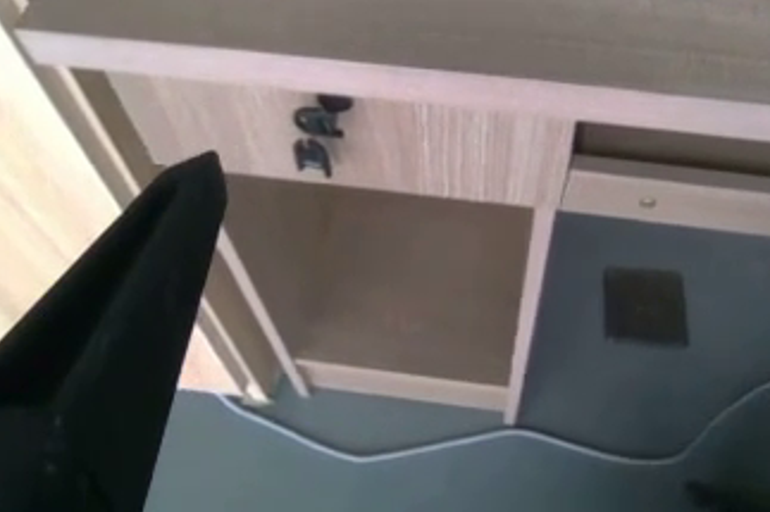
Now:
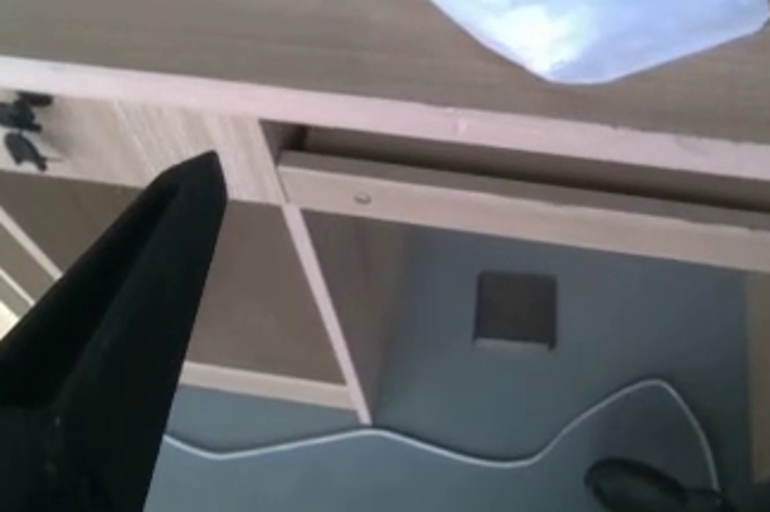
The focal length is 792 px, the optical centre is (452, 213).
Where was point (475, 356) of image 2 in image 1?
[610, 353]
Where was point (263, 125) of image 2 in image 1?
[578, 128]
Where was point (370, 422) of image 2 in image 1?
[514, 423]
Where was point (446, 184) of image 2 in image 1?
[747, 187]
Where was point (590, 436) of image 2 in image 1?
[735, 433]
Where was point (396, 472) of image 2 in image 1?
[545, 473]
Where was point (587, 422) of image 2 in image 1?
[731, 418]
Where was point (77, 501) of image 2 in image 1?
on the gripper
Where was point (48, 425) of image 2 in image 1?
on the gripper
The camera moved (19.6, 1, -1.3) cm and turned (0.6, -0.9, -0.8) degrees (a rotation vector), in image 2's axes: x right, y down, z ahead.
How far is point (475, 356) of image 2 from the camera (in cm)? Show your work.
Match in image 1: (610, 353)
Lens distortion: small
Corrected for the turn = (610, 353) rotated by (-0.6, 0.9, 0.8) degrees = (621, 364)
Parallax in x = 621 - 475 = 146 px
Pixels from centre = 621 - 452 = 169 px
Depth = (focal length × move right - pixels from centre × move ahead) / parallax = (792 × 19.6 - 169 × (-1.3)) / 146 = (15523.2 - (-219.7)) / 146 = 15742.9 / 146 = 107.8 cm
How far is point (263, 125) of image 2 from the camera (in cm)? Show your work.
Match in image 1: (578, 128)
Lens distortion: small
Corrected for the turn = (578, 128) rotated by (-0.6, 0.9, 0.8) degrees = (592, 138)
Parallax in x = 592 - 263 = 329 px
Pixels from centre = 592 - 452 = 140 px
Depth = (focal length × move right - pixels from centre × move ahead) / parallax = (792 × 19.6 - 140 × (-1.3)) / 329 = (15523.2 - (-182)) / 329 = 15705.2 / 329 = 47.7 cm
